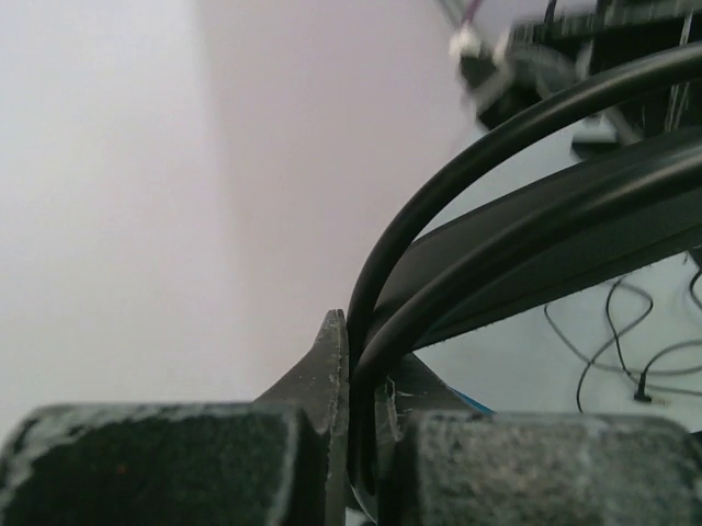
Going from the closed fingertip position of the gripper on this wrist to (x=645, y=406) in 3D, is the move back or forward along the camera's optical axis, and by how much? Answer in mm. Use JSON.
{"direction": "forward", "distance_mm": 245}

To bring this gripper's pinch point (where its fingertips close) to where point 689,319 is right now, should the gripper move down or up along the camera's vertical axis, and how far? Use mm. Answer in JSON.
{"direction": "down", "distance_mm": 34}

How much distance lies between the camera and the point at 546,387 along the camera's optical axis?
1.530ft

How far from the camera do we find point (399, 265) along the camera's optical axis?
11.7 cm

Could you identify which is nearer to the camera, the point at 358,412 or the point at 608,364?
the point at 358,412

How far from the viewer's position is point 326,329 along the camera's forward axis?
126mm

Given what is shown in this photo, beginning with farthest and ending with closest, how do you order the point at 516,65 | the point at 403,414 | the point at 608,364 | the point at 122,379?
the point at 122,379 → the point at 608,364 → the point at 516,65 → the point at 403,414

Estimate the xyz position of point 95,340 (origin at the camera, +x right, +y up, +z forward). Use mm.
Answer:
(-310, -94, 585)

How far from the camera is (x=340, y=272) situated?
77.1 centimetres

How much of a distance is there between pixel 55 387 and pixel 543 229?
640 millimetres

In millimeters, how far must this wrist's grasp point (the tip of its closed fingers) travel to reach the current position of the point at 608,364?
387

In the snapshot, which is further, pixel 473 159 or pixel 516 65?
pixel 516 65

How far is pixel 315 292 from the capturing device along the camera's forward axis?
74.8 centimetres

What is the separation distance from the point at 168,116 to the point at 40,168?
157 millimetres

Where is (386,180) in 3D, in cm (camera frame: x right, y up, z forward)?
(6.2, 14.1, 80.6)

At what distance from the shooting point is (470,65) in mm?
281

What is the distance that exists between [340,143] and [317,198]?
0.10 m

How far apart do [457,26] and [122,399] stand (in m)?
0.83

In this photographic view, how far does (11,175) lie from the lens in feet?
1.73

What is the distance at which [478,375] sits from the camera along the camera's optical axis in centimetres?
53.0

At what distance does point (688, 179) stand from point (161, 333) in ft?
2.11

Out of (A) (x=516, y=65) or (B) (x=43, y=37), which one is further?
(B) (x=43, y=37)

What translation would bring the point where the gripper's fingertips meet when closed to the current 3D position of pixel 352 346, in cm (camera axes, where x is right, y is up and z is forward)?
(-0.4, -0.2, -3.7)

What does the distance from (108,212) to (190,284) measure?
0.440 ft

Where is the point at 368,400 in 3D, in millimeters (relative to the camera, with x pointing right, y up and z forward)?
(4, -28, 95)

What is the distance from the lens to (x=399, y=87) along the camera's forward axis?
2.641ft

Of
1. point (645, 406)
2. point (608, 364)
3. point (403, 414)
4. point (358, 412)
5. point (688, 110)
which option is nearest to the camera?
point (403, 414)
